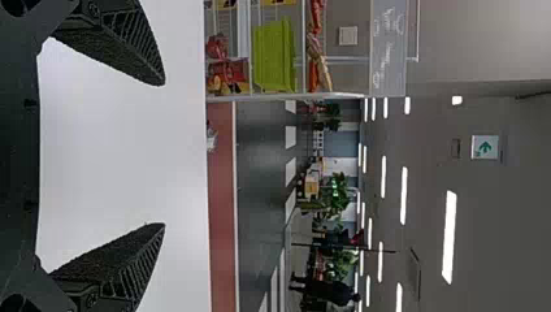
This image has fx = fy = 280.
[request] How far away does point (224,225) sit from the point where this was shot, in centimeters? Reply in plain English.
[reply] The distance from the camera to point (224,225) is 294.1 centimeters.
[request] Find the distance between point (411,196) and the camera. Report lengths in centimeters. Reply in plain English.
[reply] In this image, the depth of point (411,196) is roughly 581.2 centimeters.
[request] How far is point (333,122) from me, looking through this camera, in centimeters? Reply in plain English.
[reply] Seen from the camera, point (333,122) lies at a depth of 1027.0 centimeters.
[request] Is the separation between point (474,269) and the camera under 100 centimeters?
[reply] nope
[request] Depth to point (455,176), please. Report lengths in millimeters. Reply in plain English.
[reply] The range from the camera to point (455,176) is 3781 millimeters.
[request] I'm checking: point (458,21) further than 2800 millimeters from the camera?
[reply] nope
